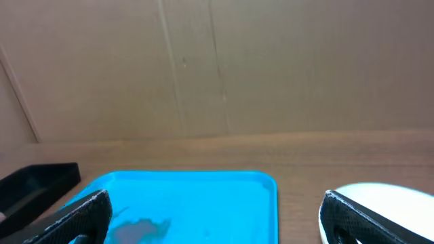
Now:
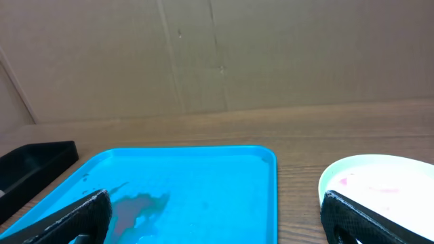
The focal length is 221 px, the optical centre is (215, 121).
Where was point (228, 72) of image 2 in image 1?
[230, 98]
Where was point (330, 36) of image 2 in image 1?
[327, 67]
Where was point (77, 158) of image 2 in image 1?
[79, 181]
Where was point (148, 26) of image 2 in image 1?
[154, 53]
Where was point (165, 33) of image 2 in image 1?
[171, 60]
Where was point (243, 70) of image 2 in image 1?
[244, 97]
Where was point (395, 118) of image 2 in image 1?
[392, 146]
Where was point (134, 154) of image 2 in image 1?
[136, 177]
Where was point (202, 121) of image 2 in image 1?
[204, 145]
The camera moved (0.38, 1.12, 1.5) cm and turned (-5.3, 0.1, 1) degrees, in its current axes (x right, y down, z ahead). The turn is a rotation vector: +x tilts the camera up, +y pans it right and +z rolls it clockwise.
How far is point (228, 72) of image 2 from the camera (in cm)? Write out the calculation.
In image 1: (230, 98)
Lens distortion: small
Without the rotation = (230, 98) rotated by (5.3, -0.1, -1) degrees = (229, 77)
Shift in y = 77 − 72 = 5 px, too small to triangulate
Depth by eye ≈ 61.7 cm
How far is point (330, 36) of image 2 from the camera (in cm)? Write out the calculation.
In image 1: (327, 67)
Lens distortion: small
Without the rotation = (327, 67) rotated by (5.3, -0.1, -1) degrees = (328, 43)
Shift in y = 43 − 36 = 7 px, too small to triangulate
Depth by eye ≈ 51.7 cm
